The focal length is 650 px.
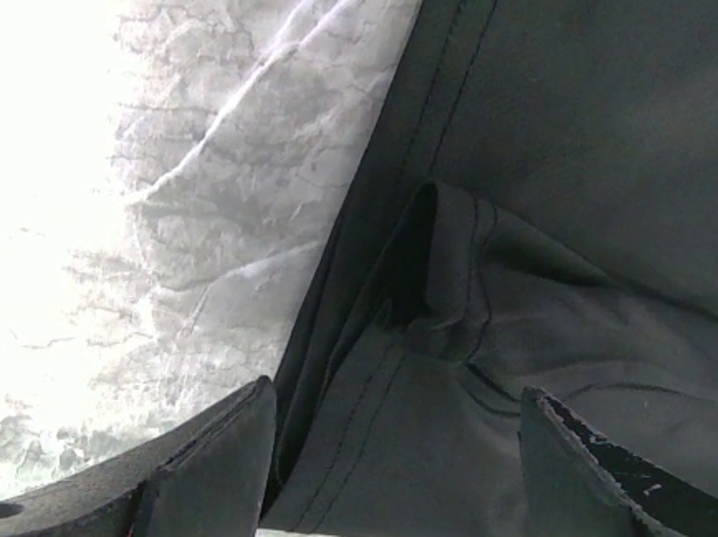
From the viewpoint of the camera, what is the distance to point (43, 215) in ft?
0.489

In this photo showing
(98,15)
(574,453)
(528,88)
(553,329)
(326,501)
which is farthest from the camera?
(326,501)

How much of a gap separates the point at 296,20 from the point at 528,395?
9.4 centimetres

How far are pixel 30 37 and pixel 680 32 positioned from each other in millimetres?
140

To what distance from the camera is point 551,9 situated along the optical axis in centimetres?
14.4

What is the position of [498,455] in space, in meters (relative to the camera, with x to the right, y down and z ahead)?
(0.049, 0.065, 0.219)

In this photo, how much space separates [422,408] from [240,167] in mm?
95

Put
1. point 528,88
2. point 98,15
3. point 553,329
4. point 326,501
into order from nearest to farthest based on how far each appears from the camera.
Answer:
point 98,15 → point 528,88 → point 553,329 → point 326,501

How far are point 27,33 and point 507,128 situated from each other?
102 millimetres

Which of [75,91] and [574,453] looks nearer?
[574,453]

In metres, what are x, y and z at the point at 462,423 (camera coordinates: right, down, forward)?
(0.034, 0.051, 0.207)

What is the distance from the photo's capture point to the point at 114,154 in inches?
5.71

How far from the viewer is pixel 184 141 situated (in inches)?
5.76

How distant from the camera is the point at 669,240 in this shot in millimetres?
185

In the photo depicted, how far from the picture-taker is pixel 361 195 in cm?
15.8

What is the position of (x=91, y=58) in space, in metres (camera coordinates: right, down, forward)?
(-0.052, -0.041, 0.135)

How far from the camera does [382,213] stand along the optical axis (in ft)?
0.530

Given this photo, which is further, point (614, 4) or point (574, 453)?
point (614, 4)

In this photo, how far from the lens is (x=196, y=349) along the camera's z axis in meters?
0.174

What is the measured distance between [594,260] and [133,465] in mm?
138

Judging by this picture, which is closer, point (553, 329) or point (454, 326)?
point (454, 326)

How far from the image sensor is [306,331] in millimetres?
177

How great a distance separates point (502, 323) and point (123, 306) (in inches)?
3.81
